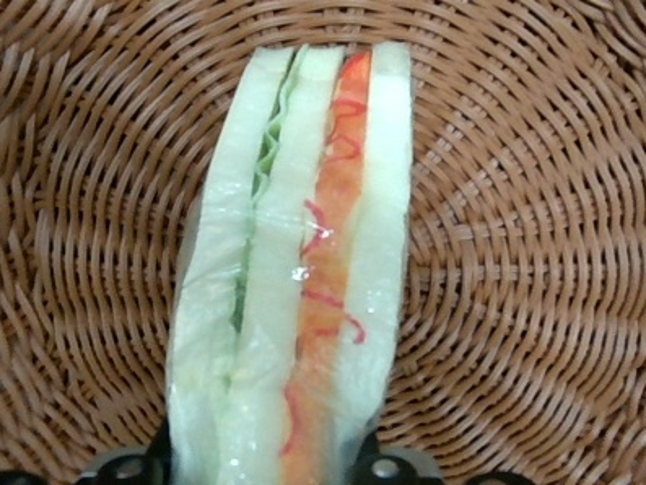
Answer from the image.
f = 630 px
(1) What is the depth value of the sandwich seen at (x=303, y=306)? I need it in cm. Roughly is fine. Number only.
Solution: 14
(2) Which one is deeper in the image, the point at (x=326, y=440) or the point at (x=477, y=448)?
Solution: point at (x=477, y=448)
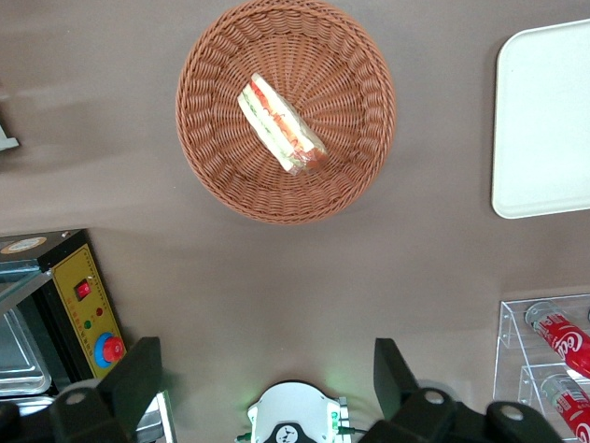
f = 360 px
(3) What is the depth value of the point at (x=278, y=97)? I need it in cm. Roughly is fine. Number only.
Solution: 46
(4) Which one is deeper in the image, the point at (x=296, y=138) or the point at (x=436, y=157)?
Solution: point at (x=436, y=157)
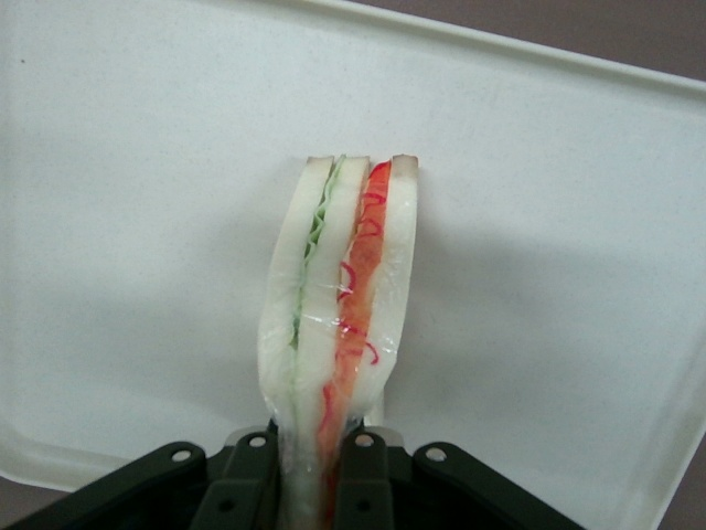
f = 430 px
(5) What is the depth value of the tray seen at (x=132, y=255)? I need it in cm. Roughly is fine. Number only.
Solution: 21
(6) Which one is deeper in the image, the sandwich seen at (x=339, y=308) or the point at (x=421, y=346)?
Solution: point at (x=421, y=346)
